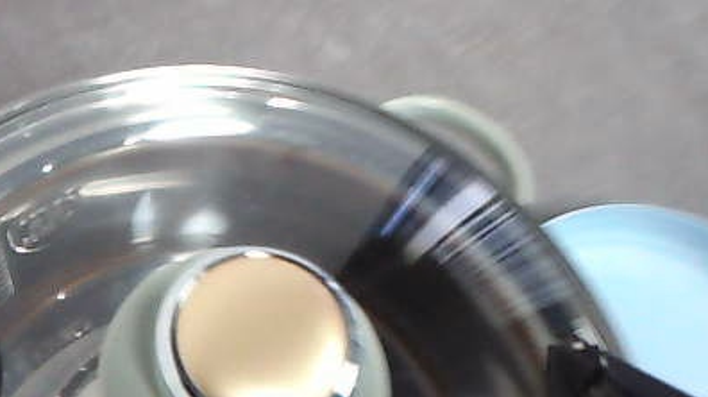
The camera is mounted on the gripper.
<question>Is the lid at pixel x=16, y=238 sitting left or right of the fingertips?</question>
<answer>left</answer>
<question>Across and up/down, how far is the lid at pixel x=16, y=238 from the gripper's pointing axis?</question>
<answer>85 mm to the left and 34 mm down</answer>
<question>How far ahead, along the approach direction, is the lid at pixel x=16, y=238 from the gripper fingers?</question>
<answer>130 mm</answer>
